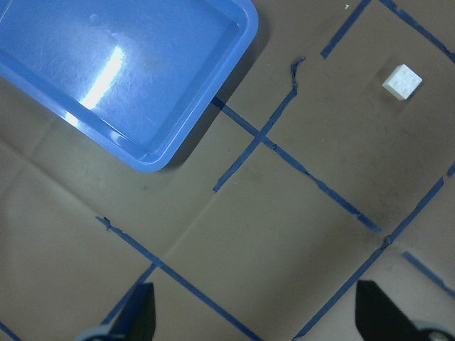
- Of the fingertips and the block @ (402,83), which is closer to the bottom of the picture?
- the fingertips
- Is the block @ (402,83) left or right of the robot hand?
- right
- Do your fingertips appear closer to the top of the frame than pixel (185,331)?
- yes
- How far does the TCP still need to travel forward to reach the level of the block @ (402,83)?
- approximately 28 centimeters
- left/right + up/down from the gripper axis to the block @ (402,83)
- 21 centimeters right, then 15 centimeters up
